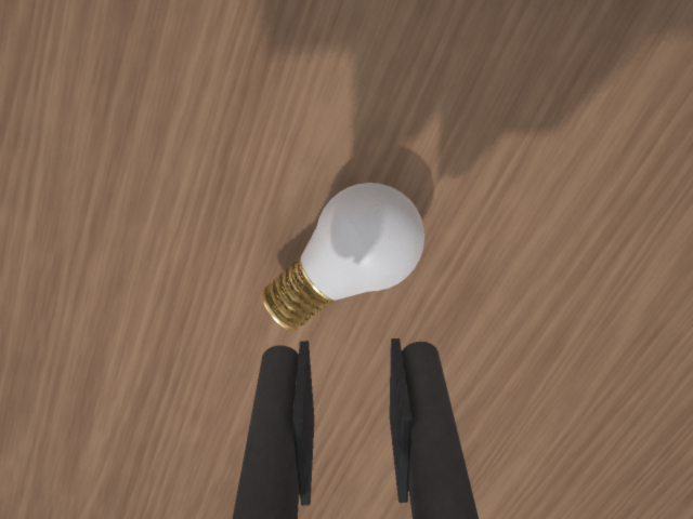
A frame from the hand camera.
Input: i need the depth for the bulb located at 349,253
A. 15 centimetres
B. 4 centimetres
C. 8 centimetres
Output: A
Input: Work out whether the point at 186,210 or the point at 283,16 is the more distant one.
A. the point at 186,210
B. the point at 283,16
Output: A
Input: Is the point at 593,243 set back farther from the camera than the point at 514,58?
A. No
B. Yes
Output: B
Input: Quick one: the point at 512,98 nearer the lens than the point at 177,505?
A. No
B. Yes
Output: B
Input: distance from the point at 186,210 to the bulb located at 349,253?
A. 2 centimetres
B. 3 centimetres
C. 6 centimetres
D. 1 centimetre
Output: C
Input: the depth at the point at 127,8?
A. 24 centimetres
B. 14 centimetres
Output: B
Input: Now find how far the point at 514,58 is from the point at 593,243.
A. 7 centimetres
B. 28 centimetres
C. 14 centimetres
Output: A
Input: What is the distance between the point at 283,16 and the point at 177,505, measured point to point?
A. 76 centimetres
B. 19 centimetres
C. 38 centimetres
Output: B
